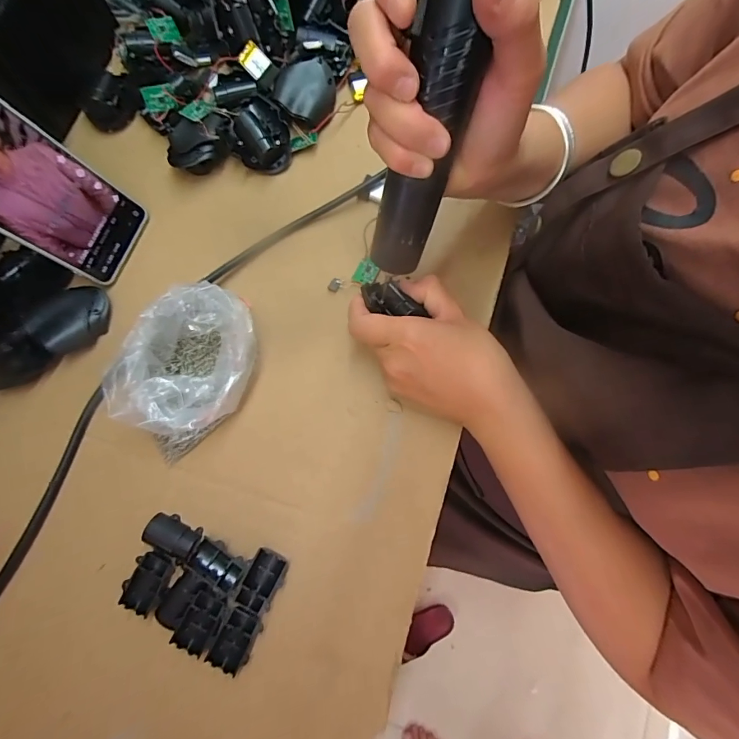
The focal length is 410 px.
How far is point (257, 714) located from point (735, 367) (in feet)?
1.126

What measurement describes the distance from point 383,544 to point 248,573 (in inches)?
3.83

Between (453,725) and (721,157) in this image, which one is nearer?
(721,157)

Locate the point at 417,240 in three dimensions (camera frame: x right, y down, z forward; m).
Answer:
(0.029, -0.078, 0.246)

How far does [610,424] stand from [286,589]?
0.239 meters

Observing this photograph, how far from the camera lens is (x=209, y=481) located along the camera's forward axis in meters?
0.306

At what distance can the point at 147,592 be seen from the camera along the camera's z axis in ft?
0.926

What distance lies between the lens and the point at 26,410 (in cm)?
32.9

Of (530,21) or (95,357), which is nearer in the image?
(530,21)

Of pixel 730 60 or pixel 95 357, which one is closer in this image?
pixel 730 60

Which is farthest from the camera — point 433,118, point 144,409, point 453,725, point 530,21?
point 453,725

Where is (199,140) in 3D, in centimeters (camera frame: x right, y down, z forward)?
(-14.5, -19.6, 34.8)

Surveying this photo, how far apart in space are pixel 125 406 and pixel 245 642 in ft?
0.595

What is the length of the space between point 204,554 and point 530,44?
1.145 ft

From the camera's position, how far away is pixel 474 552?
45.1cm

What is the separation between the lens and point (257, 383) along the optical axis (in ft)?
1.043

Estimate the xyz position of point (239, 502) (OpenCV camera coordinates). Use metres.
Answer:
(-0.097, 0.099, 0.301)

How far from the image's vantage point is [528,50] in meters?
0.174

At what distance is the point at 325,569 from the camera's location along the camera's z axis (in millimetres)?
289

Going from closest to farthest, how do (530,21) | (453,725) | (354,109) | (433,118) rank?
(530,21), (433,118), (354,109), (453,725)

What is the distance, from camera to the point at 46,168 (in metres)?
0.295

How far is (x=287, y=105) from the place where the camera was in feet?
1.168

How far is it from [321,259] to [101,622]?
1.036 ft
